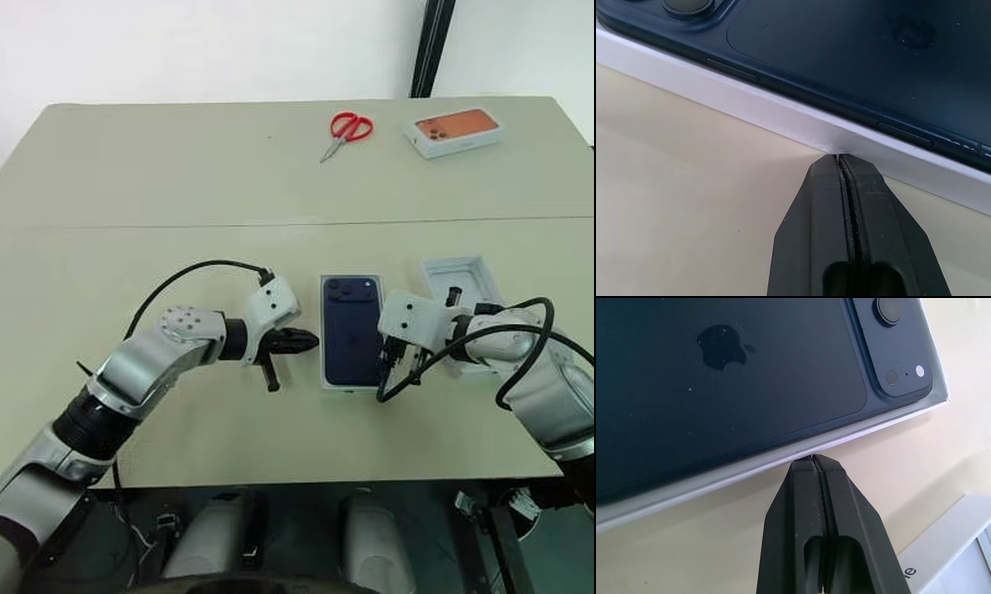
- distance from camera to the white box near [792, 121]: 94 mm
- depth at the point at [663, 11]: 97 mm
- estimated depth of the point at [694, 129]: 108 mm
